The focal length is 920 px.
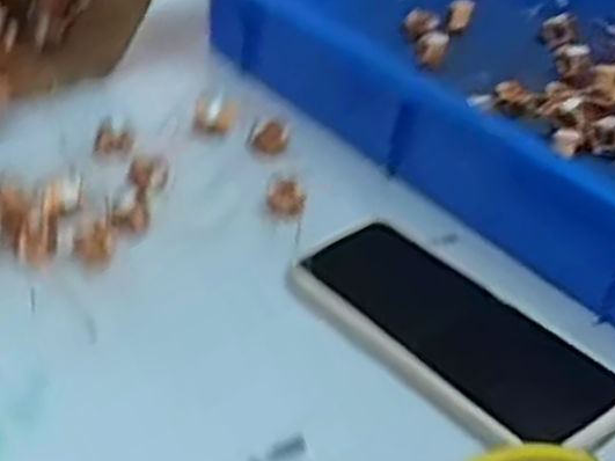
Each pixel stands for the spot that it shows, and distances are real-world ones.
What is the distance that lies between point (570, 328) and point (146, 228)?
229mm

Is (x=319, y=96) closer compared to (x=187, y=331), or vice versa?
(x=187, y=331)

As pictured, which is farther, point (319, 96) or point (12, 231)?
point (319, 96)

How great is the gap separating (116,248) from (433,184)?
19.8 cm

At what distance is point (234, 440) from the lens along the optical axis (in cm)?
44.2

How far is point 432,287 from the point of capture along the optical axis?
1.839 feet

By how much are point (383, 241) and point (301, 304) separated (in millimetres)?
86

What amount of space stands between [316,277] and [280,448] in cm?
10.9

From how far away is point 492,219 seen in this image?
571 mm

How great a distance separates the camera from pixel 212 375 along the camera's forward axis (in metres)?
0.471

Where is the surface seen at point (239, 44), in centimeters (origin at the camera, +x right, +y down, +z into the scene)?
(-5.2, -13.5, 68.1)

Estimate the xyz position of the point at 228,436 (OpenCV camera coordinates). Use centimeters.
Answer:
(-3.9, 9.9, 44.6)

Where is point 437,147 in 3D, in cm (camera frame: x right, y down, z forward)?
(7.1, -4.8, 57.6)

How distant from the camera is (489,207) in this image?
569 millimetres

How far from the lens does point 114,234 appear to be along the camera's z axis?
532 mm

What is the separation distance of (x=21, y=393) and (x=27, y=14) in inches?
13.09

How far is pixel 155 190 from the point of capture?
56.8 centimetres

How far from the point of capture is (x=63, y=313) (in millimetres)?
485

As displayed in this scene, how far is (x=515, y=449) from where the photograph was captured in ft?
1.469

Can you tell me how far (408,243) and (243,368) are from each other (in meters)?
0.135
